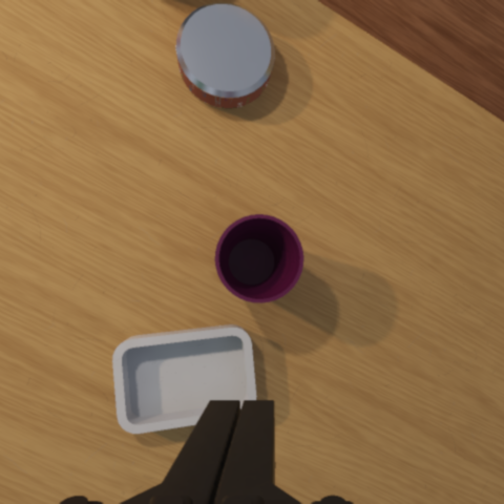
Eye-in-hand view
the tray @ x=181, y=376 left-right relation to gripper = Left.
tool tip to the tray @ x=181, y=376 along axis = 28.7 centimetres.
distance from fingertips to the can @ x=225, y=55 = 36.5 centimetres.
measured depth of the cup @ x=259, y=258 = 43.7 centimetres.
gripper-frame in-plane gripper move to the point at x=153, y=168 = Left: 12.1 centimetres, up: 7.6 centimetres.
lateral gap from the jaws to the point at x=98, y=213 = Left: 16.6 centimetres.
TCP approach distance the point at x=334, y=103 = 36.8 centimetres.
